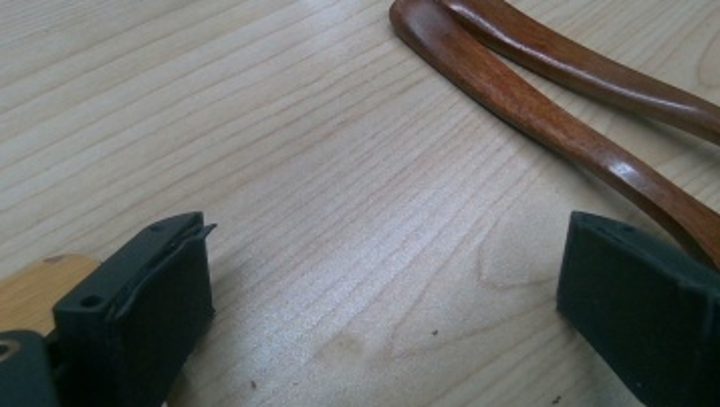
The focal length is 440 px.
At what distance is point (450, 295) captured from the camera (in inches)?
4.08

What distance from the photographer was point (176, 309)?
0.074m

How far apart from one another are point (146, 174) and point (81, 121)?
0.029 meters

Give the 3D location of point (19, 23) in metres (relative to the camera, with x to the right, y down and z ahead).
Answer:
(-0.114, -0.061, 0.141)

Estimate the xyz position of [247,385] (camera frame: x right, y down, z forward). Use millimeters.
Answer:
(-24, 39, 92)

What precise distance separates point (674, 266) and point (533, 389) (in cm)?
4.5

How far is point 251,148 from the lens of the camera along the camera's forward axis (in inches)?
4.77

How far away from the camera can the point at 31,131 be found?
0.395 ft

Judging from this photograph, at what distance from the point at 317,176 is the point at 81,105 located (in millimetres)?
75

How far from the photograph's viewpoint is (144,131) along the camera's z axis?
0.401ft

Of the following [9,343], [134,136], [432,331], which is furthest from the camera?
[134,136]

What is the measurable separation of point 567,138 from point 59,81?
0.486 ft

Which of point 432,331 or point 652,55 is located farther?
point 652,55

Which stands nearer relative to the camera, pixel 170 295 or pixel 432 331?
pixel 170 295

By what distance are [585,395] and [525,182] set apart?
5.3cm

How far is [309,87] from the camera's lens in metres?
0.133

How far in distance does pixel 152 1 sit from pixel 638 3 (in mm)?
169

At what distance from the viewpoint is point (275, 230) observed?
109 mm

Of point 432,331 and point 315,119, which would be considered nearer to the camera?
point 432,331

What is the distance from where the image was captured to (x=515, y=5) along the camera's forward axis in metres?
0.155

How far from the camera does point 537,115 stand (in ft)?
0.398

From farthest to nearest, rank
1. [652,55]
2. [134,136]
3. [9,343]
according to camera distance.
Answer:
[652,55], [134,136], [9,343]

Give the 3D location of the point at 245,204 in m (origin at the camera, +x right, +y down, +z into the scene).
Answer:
(-0.030, 0.000, 0.112)
